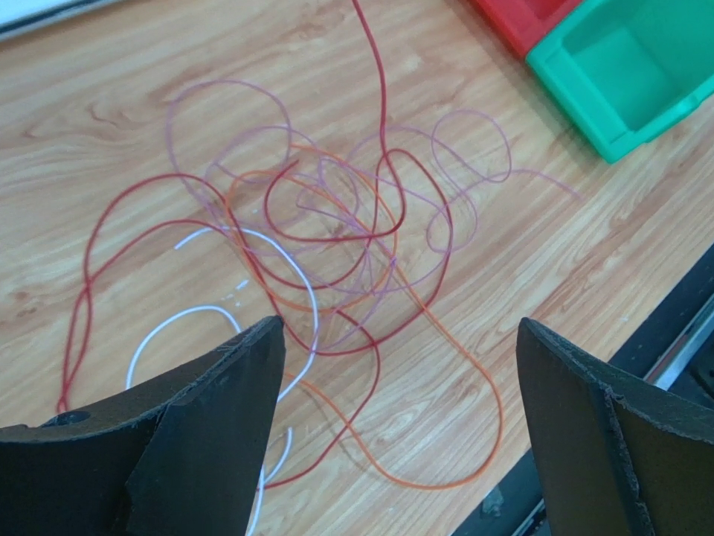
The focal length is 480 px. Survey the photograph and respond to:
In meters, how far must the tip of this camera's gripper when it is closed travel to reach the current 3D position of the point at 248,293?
0.20

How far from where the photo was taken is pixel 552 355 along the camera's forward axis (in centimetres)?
10.9

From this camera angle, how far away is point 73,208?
32.6 centimetres

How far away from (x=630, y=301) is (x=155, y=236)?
1.199 ft

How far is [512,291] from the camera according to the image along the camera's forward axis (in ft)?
1.19

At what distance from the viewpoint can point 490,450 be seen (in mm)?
322

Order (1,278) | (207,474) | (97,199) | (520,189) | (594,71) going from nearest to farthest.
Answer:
(207,474)
(1,278)
(97,199)
(520,189)
(594,71)

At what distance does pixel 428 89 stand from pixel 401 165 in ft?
0.27

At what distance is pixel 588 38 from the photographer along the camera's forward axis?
17.18 inches

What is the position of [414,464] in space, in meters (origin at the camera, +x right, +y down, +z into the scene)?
(0.038, 0.128, 0.311)

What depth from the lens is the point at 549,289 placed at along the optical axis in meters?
0.37

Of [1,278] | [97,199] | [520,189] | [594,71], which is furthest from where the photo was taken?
[594,71]

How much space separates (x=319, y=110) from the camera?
384 millimetres

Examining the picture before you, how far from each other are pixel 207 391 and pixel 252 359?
1.02 inches

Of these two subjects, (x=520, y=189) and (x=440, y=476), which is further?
(x=520, y=189)

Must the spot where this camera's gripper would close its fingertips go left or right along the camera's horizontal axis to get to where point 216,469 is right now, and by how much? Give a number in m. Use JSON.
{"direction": "left", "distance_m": 0.041}

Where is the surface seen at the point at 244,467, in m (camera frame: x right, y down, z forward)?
(-0.026, 0.046, 0.114)

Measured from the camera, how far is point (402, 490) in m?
0.30

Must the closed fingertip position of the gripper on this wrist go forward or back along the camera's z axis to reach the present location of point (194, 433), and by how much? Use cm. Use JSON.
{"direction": "back", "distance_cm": 6.1}

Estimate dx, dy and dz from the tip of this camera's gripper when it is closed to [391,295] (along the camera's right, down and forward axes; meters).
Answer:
(0.012, 0.000, 0.197)

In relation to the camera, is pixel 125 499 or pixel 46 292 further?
pixel 46 292

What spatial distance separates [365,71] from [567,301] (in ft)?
0.82

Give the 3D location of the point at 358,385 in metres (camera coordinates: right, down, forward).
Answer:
(0.002, 0.078, 0.321)

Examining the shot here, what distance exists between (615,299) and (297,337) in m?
0.26

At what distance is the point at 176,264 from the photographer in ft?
1.07

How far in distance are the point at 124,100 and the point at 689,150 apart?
50.1 centimetres

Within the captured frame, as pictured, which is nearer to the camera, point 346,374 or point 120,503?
point 120,503
